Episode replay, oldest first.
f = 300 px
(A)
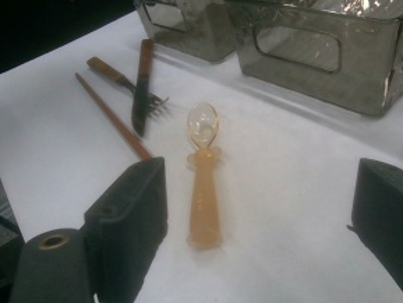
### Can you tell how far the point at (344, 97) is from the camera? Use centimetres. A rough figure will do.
23 centimeters

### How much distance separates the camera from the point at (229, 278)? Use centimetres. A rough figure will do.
17 centimeters

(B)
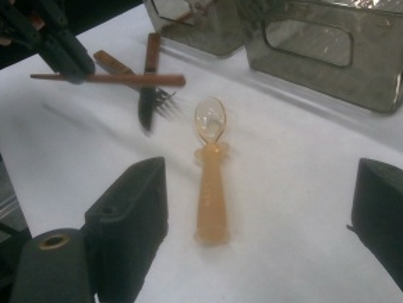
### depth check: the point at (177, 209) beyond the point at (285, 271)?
yes

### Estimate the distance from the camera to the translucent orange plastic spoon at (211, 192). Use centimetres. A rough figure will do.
20 centimeters

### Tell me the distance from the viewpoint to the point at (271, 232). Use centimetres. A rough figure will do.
18 centimeters

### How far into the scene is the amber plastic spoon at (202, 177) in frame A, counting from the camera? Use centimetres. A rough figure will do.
22 centimeters

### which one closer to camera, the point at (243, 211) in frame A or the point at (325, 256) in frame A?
the point at (325, 256) in frame A

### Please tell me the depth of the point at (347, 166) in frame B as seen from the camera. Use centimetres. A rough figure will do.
19 centimeters

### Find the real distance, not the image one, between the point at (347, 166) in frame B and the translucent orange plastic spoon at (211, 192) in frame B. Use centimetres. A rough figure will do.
9 centimeters

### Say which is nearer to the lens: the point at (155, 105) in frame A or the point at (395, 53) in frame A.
the point at (395, 53) in frame A

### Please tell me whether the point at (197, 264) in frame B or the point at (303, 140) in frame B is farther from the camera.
the point at (303, 140) in frame B

